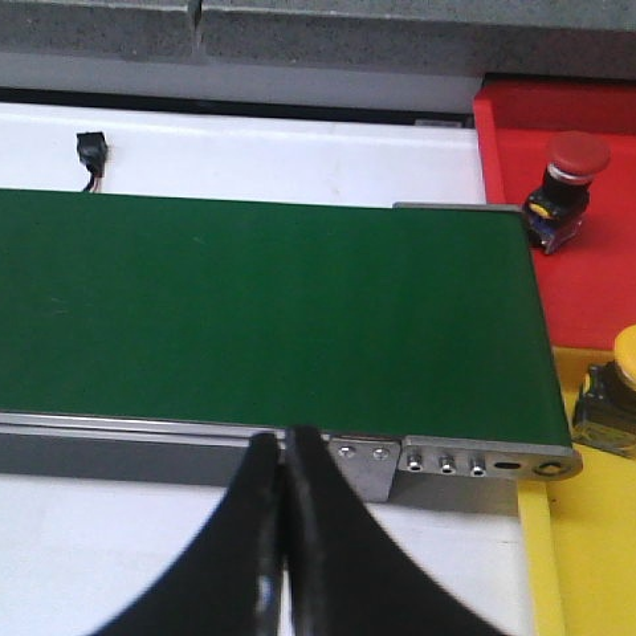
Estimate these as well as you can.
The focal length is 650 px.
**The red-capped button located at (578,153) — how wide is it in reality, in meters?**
0.04 meters

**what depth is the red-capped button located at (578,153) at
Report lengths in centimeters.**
40 centimeters

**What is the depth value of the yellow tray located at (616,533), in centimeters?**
33 centimeters

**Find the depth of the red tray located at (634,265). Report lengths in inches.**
18 inches

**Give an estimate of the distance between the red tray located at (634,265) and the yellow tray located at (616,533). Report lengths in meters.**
0.19 meters

